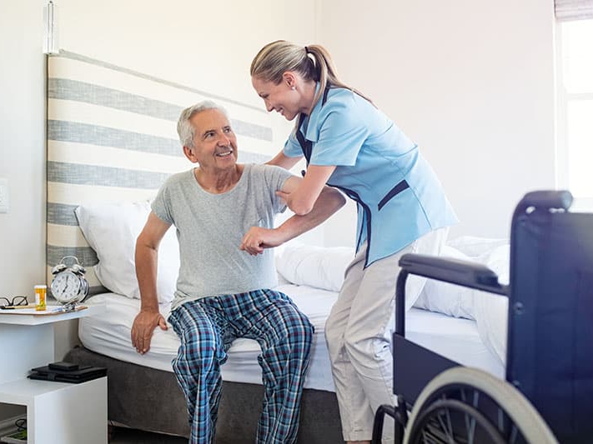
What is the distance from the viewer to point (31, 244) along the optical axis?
2423 mm

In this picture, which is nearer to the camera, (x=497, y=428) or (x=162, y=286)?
(x=497, y=428)

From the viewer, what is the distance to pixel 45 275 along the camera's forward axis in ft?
8.11

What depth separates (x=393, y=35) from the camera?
14.1 ft

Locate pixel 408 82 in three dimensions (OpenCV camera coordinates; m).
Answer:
(0.69, -0.87, 4.24)

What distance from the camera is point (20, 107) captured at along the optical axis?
93.4 inches

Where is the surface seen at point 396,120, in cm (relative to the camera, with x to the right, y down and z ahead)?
(62, -63, 426)

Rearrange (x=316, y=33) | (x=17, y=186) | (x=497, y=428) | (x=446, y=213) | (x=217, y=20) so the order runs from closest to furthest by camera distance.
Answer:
1. (x=497, y=428)
2. (x=446, y=213)
3. (x=17, y=186)
4. (x=217, y=20)
5. (x=316, y=33)

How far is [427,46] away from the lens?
13.7 ft

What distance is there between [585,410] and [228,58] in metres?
2.85

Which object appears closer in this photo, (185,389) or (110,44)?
(185,389)

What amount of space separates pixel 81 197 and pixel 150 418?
83 centimetres

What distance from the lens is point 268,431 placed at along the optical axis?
6.42ft

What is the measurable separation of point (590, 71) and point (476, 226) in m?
1.14

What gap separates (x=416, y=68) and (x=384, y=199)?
2538mm

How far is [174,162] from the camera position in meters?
3.03

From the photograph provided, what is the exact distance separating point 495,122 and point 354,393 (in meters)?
2.59

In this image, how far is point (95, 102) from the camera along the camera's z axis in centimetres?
258

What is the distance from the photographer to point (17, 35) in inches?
93.1

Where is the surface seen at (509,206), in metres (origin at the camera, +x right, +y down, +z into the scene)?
(1.25, -0.09, 4.00)

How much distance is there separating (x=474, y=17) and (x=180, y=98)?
199 centimetres

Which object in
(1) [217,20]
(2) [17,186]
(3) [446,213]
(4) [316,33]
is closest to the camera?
(3) [446,213]

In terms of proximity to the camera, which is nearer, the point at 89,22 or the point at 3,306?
the point at 3,306
